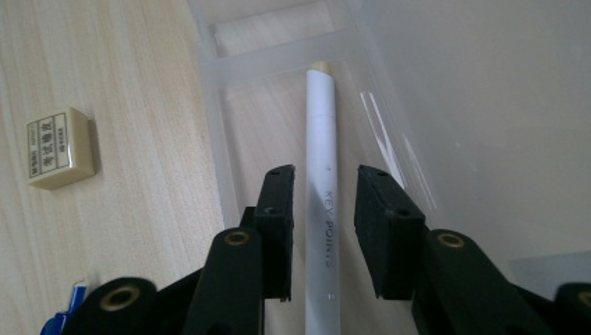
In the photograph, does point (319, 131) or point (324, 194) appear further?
point (319, 131)

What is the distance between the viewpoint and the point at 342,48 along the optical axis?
0.508 feet

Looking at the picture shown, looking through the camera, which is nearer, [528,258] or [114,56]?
[528,258]

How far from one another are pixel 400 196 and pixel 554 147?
4.01 inches

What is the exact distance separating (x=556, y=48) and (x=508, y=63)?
0.03 m

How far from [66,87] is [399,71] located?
6.75 inches

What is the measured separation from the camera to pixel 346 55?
15.3 cm

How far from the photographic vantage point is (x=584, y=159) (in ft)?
0.42

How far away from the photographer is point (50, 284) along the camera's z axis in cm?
12.6

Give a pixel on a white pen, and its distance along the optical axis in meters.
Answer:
[322, 126], 0.132 meters

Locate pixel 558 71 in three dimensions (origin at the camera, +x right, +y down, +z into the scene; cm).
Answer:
(12.5, -4.5, 14.3)

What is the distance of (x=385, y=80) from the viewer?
0.483ft

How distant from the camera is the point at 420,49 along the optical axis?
0.497 feet

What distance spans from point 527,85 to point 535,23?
3.8 centimetres

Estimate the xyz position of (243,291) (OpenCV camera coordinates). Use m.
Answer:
(-0.009, 0.021, 0.052)

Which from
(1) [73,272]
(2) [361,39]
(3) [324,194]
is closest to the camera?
(3) [324,194]

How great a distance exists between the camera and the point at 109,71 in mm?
159

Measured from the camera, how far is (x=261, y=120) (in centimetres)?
14.4
